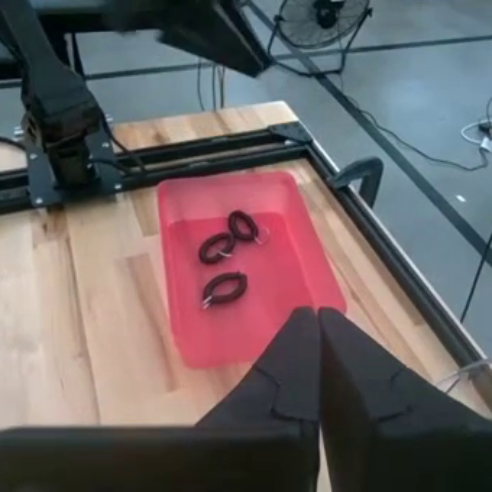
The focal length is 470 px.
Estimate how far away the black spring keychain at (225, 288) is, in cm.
58.5
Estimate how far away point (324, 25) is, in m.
2.76
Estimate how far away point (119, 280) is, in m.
0.59
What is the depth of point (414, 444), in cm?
5.3
